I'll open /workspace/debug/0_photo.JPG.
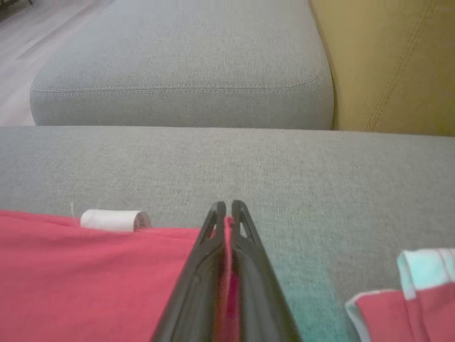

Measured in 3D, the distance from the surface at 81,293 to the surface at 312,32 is 52 centimetres.
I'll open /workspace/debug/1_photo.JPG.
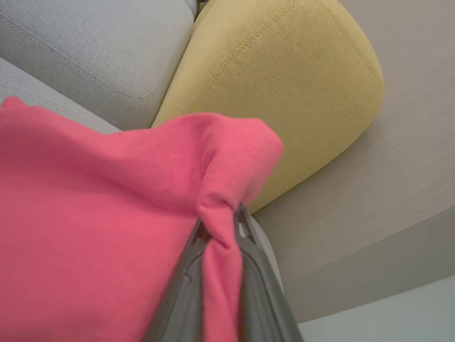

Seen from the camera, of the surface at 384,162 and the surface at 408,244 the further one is the surface at 384,162.
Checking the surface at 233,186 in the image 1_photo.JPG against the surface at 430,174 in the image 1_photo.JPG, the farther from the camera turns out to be the surface at 430,174 in the image 1_photo.JPG.
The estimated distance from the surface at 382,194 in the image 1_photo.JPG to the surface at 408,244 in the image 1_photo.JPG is 8 centimetres.
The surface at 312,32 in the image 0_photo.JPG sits 45 centimetres from the camera.
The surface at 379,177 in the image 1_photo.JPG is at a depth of 40 centimetres.
